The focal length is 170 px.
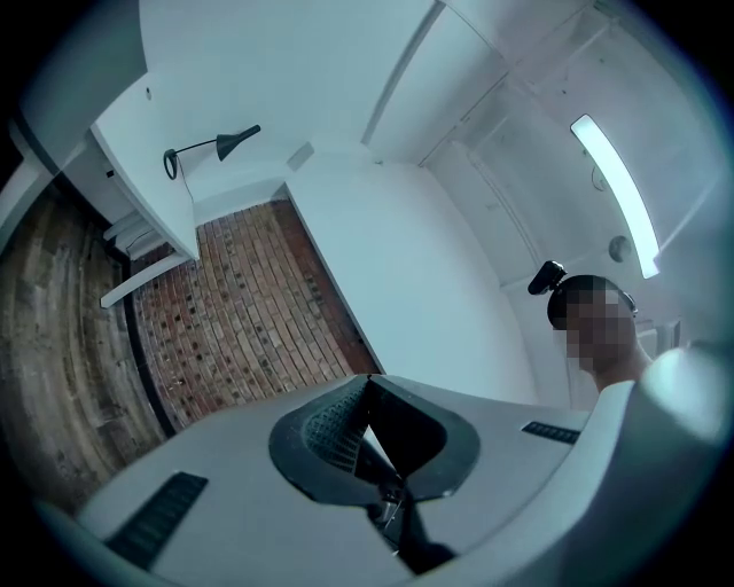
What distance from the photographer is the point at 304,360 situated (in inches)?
35.44

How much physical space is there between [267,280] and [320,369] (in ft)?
1.992

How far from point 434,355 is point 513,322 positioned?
1.243m

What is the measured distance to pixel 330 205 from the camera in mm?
1085

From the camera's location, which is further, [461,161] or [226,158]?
[461,161]

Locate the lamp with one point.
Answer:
(229, 145)

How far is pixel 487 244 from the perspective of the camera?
1.549m

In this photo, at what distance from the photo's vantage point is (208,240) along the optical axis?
2.786 ft

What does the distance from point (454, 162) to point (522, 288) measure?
4.862 feet

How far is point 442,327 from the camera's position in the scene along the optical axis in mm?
1151

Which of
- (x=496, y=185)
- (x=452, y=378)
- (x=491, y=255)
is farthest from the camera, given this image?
(x=491, y=255)

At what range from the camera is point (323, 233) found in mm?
1014

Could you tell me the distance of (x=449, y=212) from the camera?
62.16 inches

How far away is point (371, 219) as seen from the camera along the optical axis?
3.850 feet

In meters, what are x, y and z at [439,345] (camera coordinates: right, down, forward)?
(0.503, 0.375, 1.104)

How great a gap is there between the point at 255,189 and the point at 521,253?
2271mm

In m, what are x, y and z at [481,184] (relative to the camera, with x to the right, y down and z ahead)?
(1.126, -1.056, 1.354)

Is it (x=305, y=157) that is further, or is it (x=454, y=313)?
(x=454, y=313)
